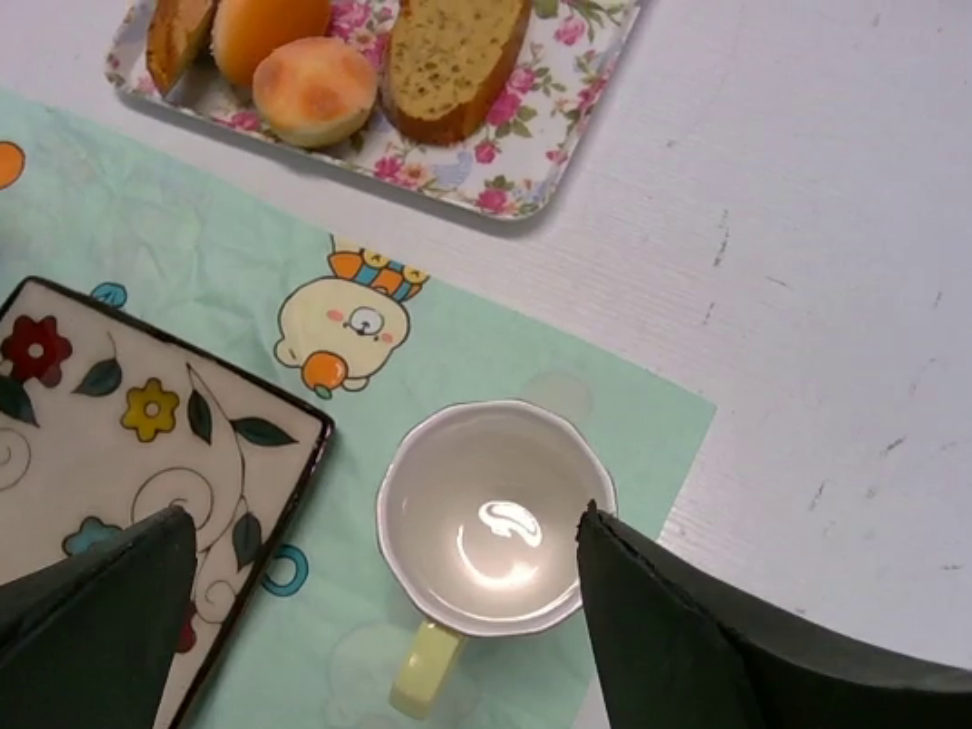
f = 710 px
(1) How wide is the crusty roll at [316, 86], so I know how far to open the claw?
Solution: About 59 millimetres
